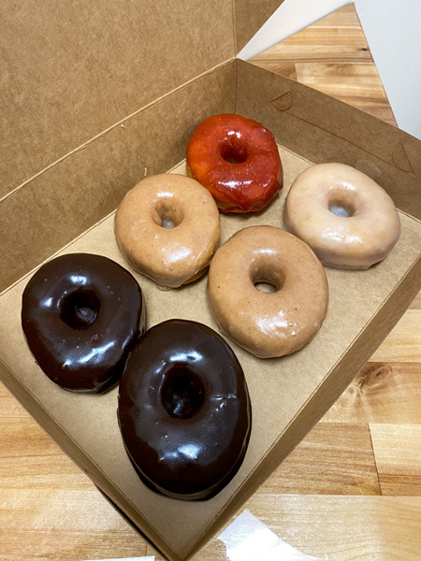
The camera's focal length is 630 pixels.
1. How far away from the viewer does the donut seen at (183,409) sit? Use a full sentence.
The estimated depth of the donut seen at (183,409) from the camera is 14.9 inches.
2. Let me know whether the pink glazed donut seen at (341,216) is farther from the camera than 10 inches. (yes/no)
Yes
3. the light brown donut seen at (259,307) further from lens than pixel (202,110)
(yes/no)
No
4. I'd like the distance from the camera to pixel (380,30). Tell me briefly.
The range from the camera to pixel (380,30) is 20.9 inches.
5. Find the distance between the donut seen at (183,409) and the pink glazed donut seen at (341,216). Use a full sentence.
The donut seen at (183,409) and the pink glazed donut seen at (341,216) sit about 7.3 inches from each other.
